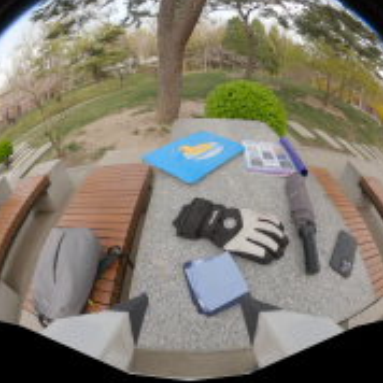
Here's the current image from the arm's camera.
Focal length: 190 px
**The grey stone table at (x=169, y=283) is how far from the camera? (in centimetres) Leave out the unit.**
32.4

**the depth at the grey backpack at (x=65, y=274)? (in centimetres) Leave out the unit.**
52.6

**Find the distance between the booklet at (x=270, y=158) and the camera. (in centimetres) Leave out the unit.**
69.0

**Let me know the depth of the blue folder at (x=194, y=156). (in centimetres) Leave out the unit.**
66.0

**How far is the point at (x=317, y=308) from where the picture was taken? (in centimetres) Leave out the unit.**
24.9

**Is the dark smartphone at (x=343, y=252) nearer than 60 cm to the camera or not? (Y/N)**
Y.

